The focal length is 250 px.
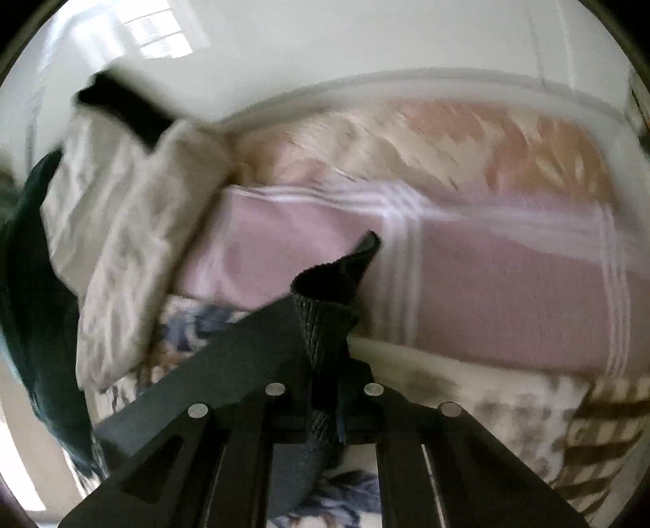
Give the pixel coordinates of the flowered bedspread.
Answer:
[195,325]

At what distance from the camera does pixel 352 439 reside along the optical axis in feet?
0.213

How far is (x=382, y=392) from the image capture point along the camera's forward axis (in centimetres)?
7.9

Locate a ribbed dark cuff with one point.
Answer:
[327,312]

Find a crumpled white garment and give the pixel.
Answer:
(125, 243)

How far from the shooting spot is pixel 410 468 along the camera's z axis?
0.151 feet

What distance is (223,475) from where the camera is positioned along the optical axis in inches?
1.70

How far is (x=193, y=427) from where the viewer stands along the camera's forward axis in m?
0.060
